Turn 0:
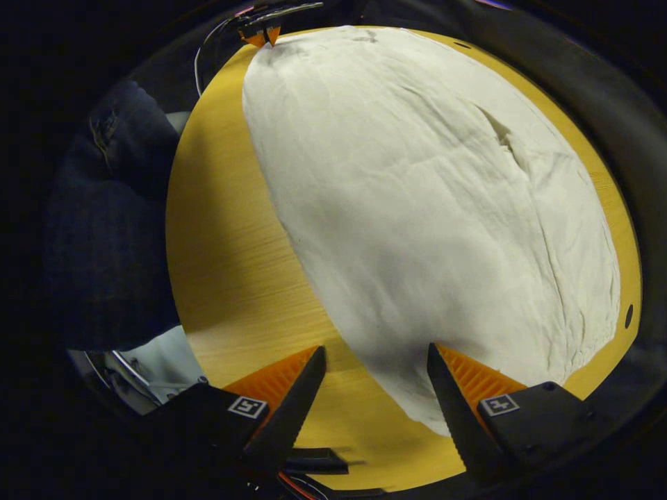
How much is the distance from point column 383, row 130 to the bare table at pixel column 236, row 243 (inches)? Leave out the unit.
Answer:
6.0
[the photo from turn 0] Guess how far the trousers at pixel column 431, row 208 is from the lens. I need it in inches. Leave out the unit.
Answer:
5.6
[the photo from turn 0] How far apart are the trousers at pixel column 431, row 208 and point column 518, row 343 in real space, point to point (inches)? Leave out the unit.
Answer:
5.8
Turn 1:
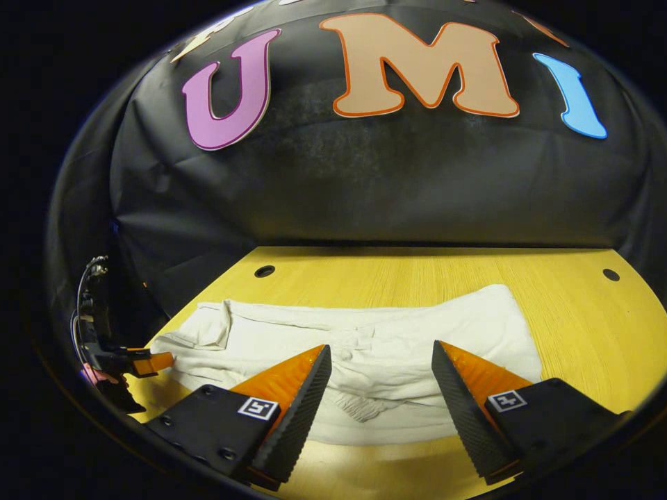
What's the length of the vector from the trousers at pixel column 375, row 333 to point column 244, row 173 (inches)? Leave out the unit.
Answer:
15.9
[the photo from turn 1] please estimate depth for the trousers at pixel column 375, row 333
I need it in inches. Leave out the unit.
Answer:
10.0
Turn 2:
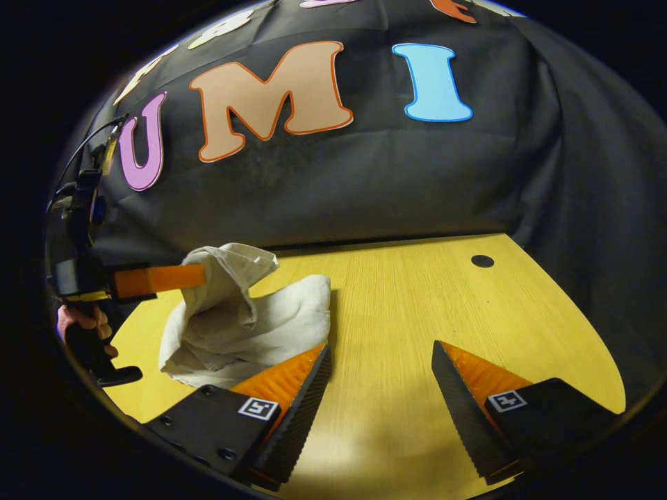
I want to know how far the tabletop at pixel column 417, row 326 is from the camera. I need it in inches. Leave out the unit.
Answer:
11.8
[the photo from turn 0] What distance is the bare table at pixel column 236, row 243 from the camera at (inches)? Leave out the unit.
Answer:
6.4
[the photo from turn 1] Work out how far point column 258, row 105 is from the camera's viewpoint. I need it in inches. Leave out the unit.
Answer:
11.8
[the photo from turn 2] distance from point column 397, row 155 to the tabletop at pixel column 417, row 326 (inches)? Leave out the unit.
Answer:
14.6
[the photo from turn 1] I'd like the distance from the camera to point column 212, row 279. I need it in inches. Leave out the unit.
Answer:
22.4
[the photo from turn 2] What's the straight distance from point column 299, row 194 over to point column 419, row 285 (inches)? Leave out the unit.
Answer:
13.0
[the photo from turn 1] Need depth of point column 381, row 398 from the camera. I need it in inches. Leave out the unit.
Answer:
6.6
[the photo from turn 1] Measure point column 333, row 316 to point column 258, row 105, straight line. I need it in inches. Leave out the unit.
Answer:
16.4
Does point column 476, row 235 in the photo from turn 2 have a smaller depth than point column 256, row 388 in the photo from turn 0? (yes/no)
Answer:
No.
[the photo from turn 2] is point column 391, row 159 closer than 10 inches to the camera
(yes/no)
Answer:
No.
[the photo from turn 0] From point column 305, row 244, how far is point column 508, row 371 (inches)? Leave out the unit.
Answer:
8.2
